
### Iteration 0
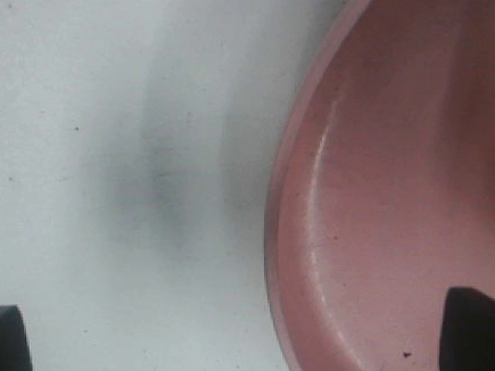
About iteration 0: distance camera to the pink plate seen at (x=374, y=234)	18 cm
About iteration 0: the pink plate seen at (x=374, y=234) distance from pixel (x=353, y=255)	1 cm

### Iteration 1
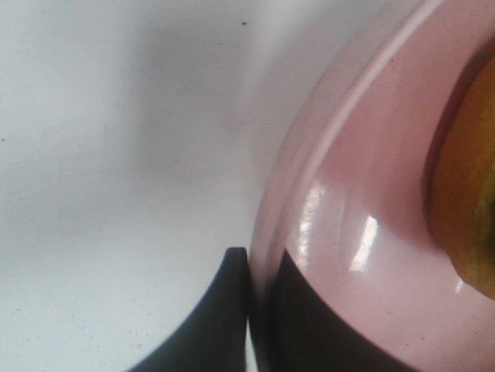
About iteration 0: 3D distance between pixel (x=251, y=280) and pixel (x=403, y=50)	8 cm
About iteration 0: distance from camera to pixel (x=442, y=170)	18 cm

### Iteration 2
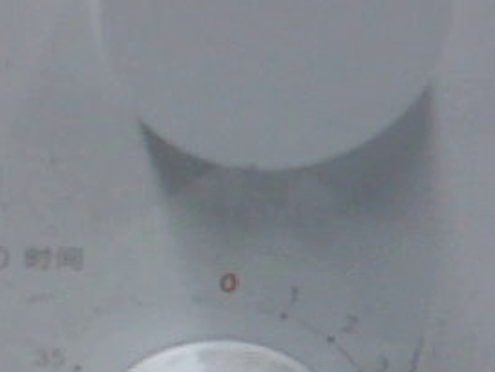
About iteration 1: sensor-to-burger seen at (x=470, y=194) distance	13 cm
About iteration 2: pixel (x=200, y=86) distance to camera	10 cm
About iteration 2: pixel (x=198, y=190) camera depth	12 cm
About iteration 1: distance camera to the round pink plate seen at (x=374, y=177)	13 cm
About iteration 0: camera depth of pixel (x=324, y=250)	18 cm
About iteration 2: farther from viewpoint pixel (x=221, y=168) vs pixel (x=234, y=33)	Pixel (x=221, y=168)
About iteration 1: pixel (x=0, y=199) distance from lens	13 cm
